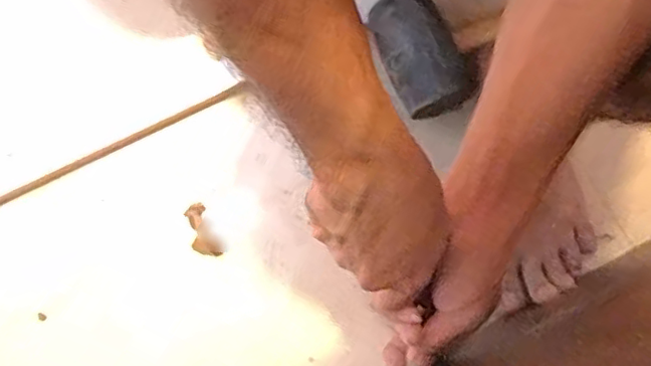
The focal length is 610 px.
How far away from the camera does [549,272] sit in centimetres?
55.1

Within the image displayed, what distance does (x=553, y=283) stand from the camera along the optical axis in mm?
545

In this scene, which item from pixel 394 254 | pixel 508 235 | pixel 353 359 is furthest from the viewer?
pixel 353 359

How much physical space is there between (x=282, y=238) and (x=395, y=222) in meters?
0.26

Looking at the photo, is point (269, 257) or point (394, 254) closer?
point (394, 254)

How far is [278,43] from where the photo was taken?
0.26 m

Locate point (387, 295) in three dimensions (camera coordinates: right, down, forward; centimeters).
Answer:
(4.1, 7.5, 41.4)

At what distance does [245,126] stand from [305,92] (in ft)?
1.08

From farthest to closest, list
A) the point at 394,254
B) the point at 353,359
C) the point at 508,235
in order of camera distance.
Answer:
the point at 353,359, the point at 508,235, the point at 394,254

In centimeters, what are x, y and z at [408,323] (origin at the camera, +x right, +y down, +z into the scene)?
(5.8, 9.9, 43.8)

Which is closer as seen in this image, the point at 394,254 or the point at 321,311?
the point at 394,254

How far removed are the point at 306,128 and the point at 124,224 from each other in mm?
346

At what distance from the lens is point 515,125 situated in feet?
1.19

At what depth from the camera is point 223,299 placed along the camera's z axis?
0.58 m

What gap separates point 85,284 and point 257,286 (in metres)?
0.16

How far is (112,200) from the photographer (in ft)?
1.93

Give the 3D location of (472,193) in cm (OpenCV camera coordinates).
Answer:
(9.5, 0.7, 40.1)

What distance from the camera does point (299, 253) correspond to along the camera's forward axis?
1.913 feet

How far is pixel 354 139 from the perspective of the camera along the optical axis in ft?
0.97

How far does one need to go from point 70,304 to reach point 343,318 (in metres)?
0.26

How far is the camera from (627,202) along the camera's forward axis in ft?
1.94

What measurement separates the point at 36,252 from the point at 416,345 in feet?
1.23
